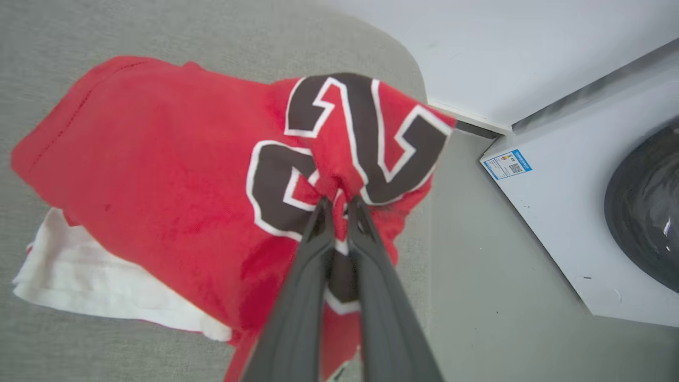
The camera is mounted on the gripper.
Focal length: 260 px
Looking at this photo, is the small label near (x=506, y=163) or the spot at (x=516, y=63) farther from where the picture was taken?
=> the small label near (x=506, y=163)
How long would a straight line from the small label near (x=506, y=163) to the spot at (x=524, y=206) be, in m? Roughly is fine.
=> approx. 0.17 meters
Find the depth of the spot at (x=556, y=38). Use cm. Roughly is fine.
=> approx. 51 centimeters
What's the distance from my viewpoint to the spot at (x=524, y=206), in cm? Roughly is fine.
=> approx. 83 centimeters
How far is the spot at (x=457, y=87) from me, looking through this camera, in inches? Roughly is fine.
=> approx. 26 inches
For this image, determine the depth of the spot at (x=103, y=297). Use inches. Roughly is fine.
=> approx. 6 inches
